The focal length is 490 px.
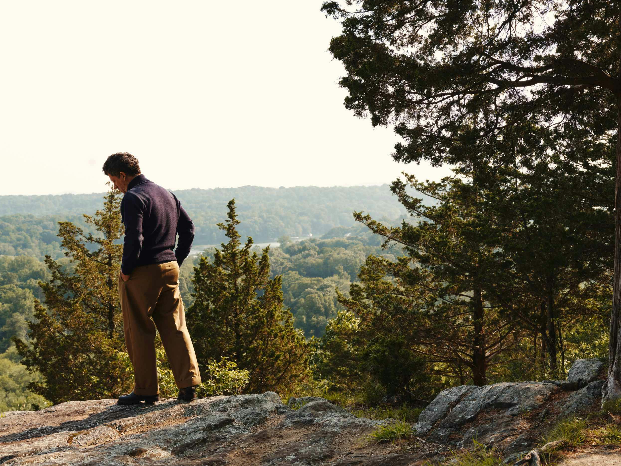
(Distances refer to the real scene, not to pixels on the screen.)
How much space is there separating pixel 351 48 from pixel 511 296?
8358mm

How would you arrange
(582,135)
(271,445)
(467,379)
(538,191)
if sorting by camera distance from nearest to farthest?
(271,445), (582,135), (538,191), (467,379)

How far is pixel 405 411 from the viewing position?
5.24 meters

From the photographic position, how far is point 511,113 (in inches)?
205

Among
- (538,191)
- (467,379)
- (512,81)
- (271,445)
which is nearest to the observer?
(271,445)

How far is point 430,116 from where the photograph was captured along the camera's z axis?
210 inches

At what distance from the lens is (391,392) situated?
6.27 m

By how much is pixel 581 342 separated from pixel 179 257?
12807 millimetres

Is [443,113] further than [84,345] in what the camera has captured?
No

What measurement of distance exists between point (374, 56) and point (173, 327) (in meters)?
3.27

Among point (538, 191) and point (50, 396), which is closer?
point (538, 191)

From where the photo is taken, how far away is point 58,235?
620 inches

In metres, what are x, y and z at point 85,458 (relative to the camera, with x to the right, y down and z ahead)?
(-1.55, 1.55, 3.50)

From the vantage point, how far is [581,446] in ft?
9.34

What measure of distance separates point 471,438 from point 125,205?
3204 mm

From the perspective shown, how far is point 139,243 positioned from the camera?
4095mm

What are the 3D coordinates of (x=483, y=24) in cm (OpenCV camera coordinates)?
(172, -208, 477)

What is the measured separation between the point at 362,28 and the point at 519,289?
27.4 feet

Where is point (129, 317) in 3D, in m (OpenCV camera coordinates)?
(-1.55, 0.72, 4.31)

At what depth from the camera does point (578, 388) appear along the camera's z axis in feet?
14.2

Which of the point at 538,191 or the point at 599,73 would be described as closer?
the point at 599,73

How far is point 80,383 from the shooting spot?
1514cm

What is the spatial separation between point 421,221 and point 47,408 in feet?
36.9
